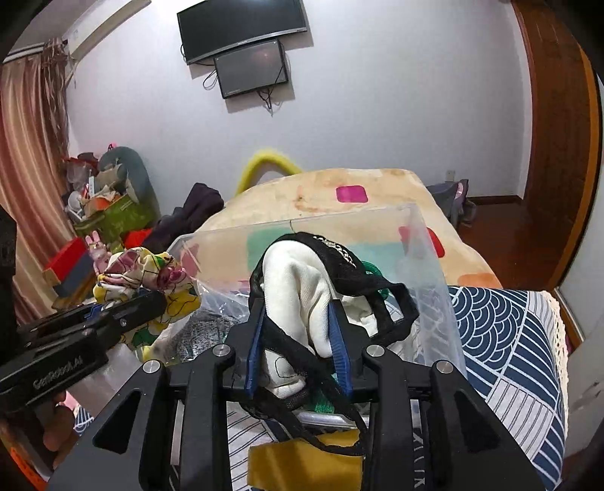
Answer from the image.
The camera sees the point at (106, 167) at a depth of 1.218 m.
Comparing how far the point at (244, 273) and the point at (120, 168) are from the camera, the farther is the point at (120, 168).
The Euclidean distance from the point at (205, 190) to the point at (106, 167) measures 1.211 m.
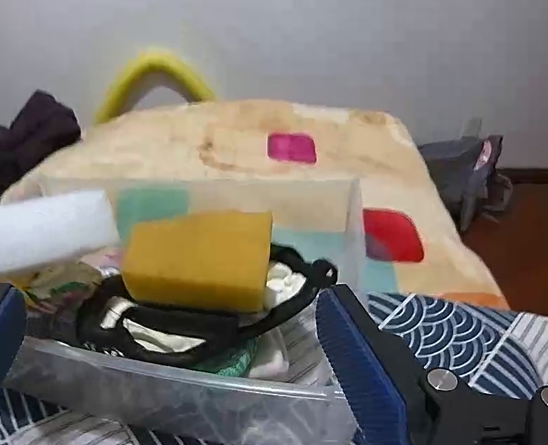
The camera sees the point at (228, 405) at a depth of 0.178 m.
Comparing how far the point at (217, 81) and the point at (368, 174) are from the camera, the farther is the point at (217, 81).
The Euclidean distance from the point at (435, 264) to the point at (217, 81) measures 1.183 m.
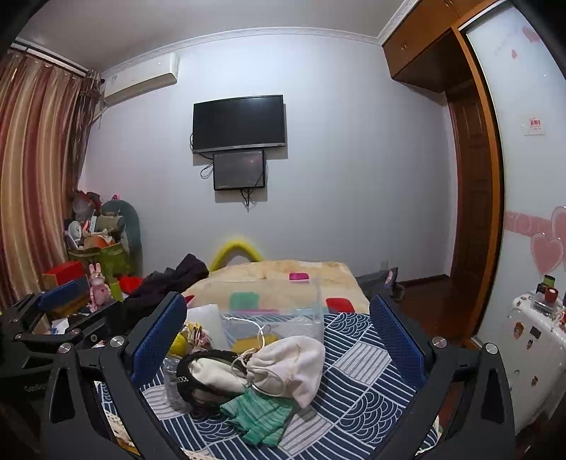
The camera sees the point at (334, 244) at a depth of 1.749 m.
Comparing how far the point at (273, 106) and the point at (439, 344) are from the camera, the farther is the point at (273, 106).
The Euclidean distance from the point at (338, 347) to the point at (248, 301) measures 0.411 m.
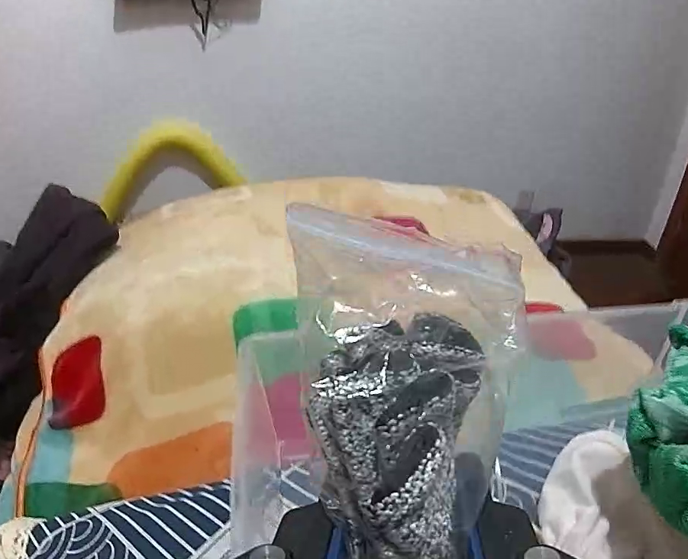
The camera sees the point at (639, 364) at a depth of 0.240 m.
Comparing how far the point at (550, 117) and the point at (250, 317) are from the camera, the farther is the point at (550, 117).
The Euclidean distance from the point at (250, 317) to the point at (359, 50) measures 1.107 m.
